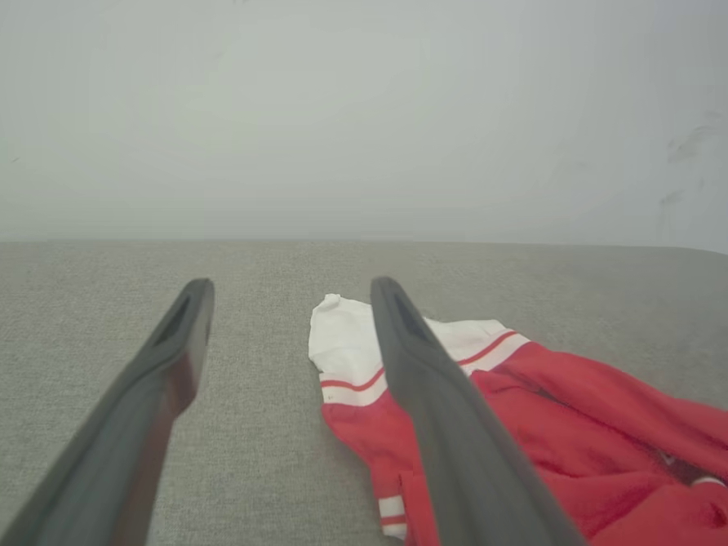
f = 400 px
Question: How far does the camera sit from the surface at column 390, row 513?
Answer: Its depth is about 7.8 in.

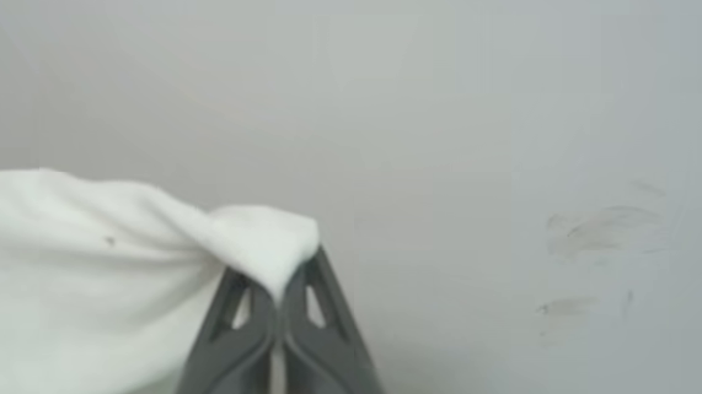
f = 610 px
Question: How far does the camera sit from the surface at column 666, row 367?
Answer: Its depth is about 25.3 in.

